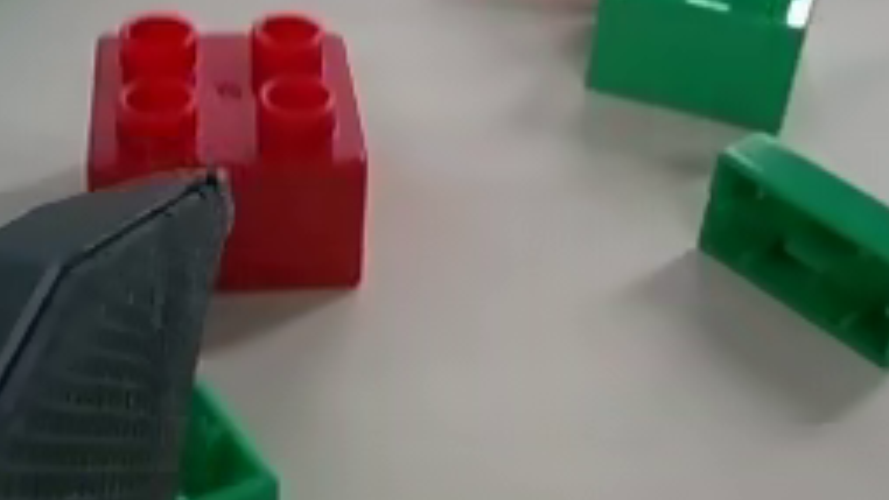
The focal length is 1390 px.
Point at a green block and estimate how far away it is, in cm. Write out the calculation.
Position in the image: (827, 250)
Opposite edges: (791, 305), (858, 190)
Apparent span = √((858 − 791)² + (305 − 190)²) = 133 px
Actual span ≈ 1.9 cm
Distance = focal length × actual span ÷ apparent span = 1390 × 1.9 ÷ 133 = 19.9 cm
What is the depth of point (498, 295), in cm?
18.6
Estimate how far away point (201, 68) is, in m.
0.185
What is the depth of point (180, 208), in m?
0.094
